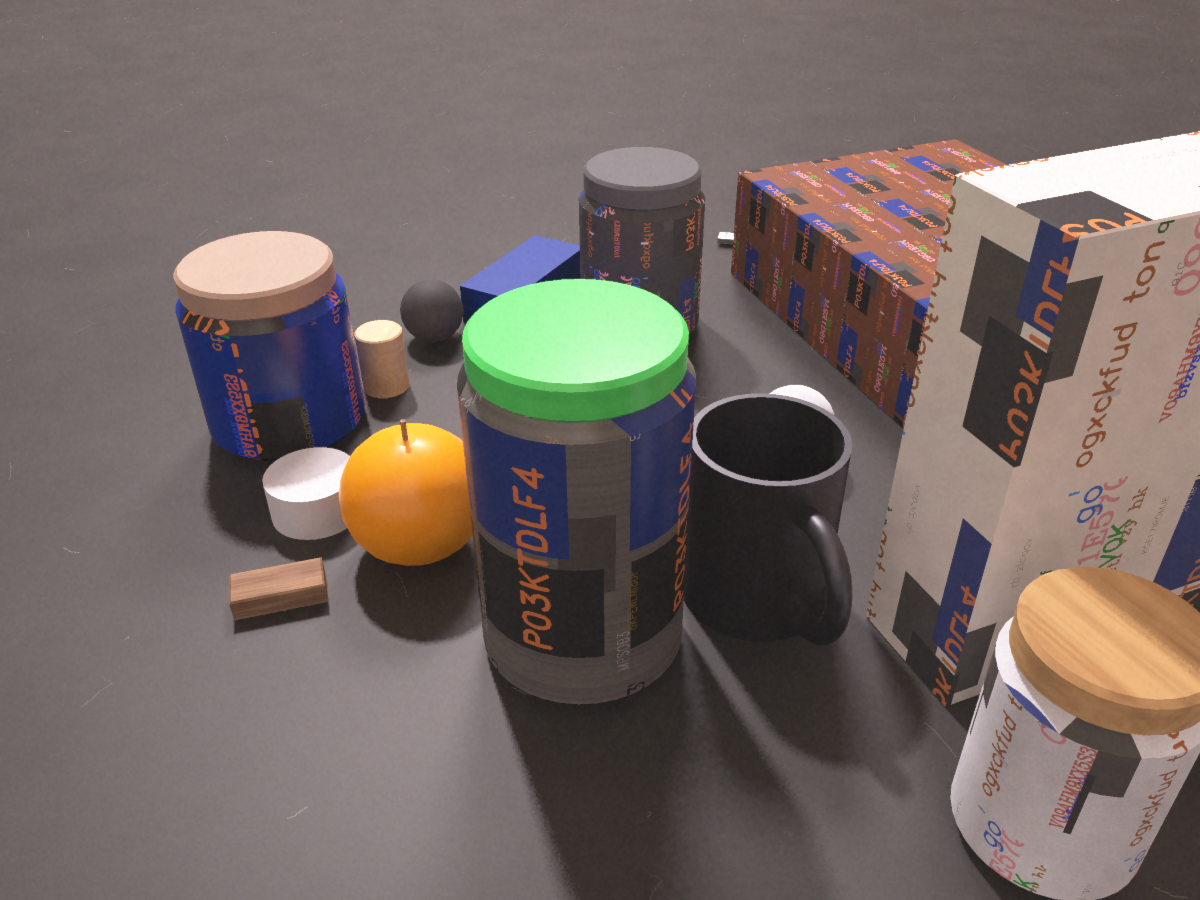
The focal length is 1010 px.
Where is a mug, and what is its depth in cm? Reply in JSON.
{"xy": [768, 522], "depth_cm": 40.0}
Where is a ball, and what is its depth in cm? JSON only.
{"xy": [431, 310], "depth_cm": 62.7}
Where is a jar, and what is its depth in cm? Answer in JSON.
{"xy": [645, 224], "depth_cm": 58.9}
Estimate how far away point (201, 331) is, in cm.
50.1
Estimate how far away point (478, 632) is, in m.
0.44
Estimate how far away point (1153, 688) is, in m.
0.29
